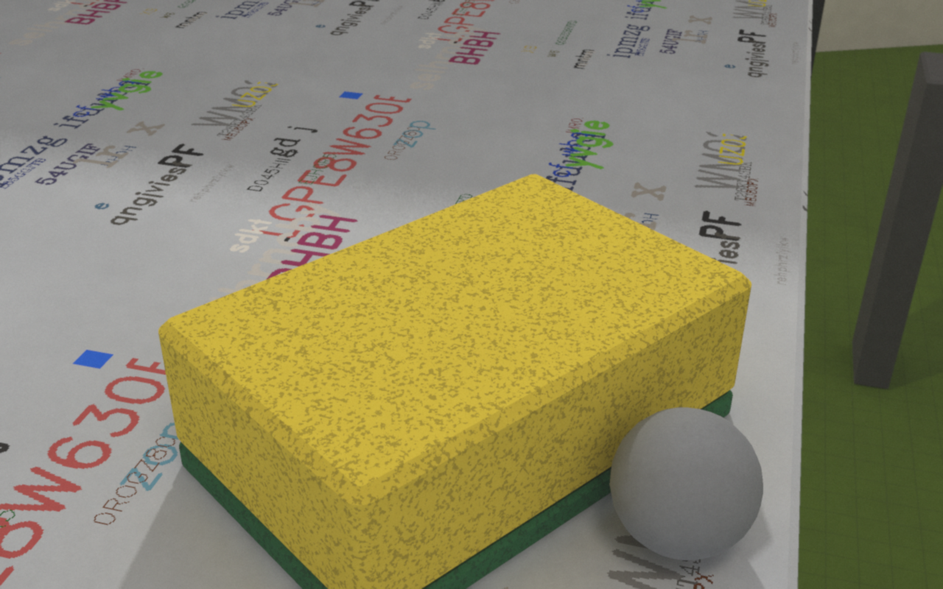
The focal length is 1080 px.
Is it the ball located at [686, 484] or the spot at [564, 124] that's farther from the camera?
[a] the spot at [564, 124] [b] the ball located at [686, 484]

a

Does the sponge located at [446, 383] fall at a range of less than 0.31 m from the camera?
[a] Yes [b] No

a

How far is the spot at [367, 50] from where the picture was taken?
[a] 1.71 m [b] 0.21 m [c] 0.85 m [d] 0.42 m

d

